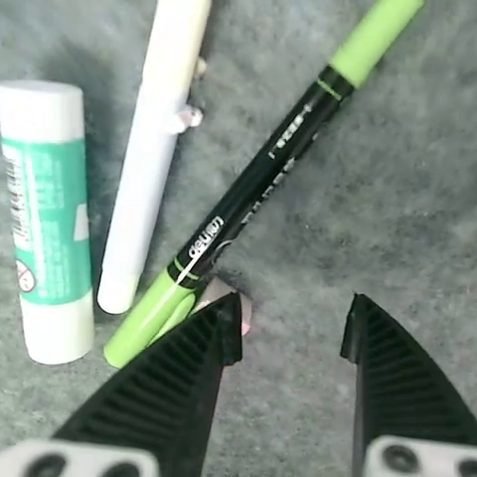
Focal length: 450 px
- What's the camera's distance to the marker?
- Approx. 12.6 cm.
- What is the real-world size of the glue stick at its longest?
- Approx. 8.6 cm.
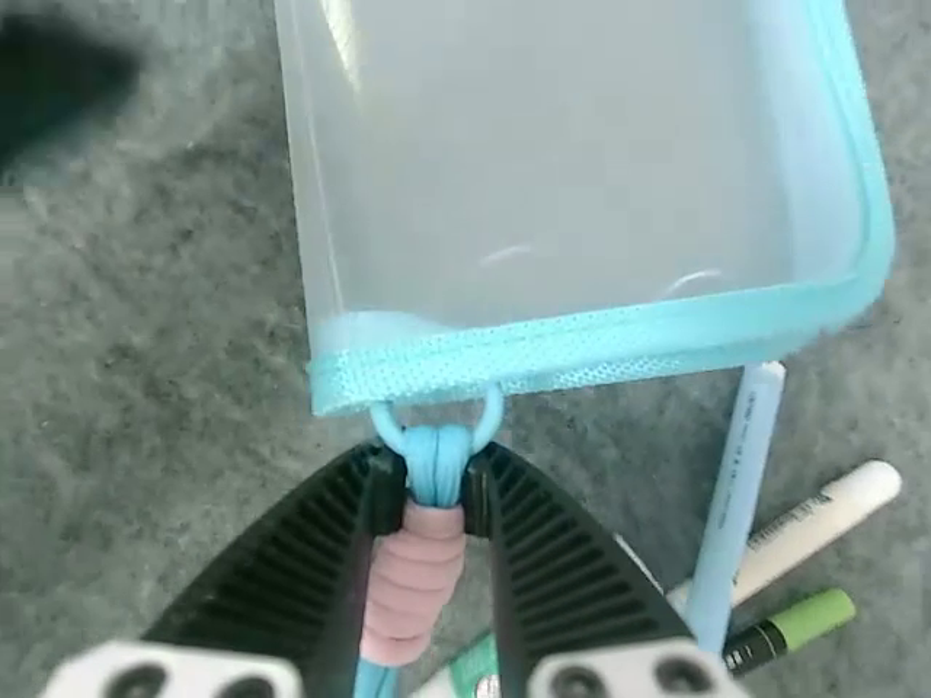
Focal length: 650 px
- What's the camera's distance to the pale blue pen?
- Approx. 17.9 cm.
- What is the real-world size of the white marker at (815, 525) at its longest?
- Approx. 5.6 cm.
